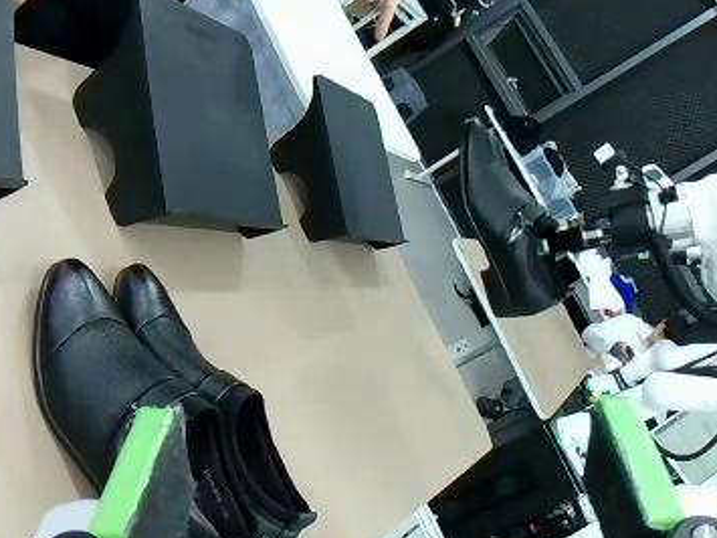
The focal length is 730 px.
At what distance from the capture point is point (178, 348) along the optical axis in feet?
1.910

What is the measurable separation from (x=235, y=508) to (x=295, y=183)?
63.4 centimetres

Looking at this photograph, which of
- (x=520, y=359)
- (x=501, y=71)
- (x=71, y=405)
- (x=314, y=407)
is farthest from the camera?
(x=501, y=71)

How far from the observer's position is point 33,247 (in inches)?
22.32

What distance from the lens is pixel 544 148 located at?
14.257ft

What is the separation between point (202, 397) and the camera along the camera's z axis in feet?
1.707

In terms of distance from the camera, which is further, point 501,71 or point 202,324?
point 501,71

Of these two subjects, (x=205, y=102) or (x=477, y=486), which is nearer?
(x=205, y=102)

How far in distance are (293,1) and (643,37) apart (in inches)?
134.00

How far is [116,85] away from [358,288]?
0.517m

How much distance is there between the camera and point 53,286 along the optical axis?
0.533 m

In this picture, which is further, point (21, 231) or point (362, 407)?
point (362, 407)

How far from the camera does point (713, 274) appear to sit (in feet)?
2.789

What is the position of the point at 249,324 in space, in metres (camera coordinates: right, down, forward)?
(-0.119, 0.061, 0.795)

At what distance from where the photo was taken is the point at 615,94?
437.3 cm

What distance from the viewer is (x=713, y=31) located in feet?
13.117

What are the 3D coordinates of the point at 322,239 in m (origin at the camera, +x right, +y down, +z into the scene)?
(-0.052, -0.041, 1.033)

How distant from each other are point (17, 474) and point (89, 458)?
0.180 ft

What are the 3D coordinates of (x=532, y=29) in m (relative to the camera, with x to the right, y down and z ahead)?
(1.156, -1.592, 4.616)

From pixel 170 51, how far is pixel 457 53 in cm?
445.9

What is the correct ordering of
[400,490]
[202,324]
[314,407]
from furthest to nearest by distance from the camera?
[400,490] → [314,407] → [202,324]

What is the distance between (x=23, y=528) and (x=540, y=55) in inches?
184.78

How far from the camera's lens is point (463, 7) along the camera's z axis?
4.841 m
